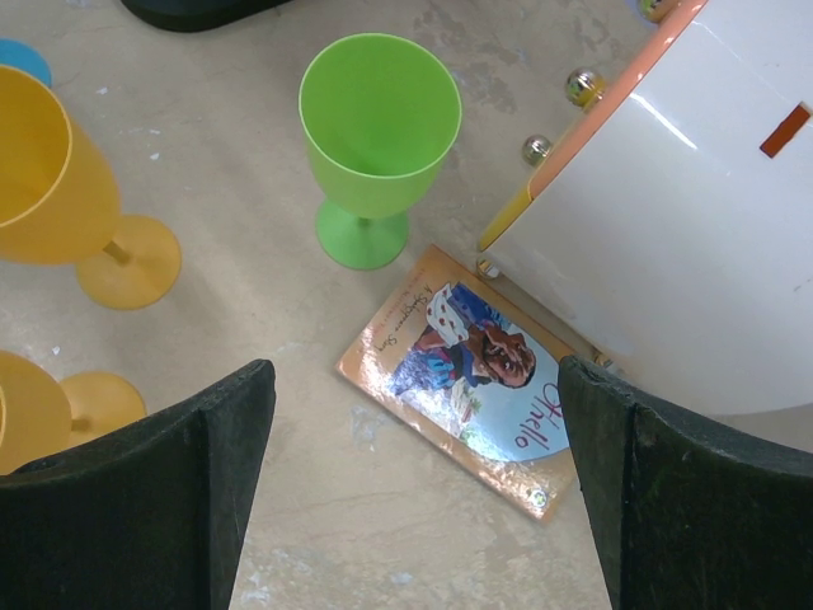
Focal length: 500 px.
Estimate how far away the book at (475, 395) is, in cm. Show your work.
Actual size ≈ 12.8 cm
Opposite edges: (437, 447), (532, 322)
Apparent size = √((532 - 437)² + (447 - 322)²) = 157 px
Depth = focal length · actual size / apparent size = 500 · 12.8 / 157 = 40.8 cm
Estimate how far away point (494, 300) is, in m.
0.410
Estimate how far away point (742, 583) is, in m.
0.068
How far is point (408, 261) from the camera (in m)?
0.411
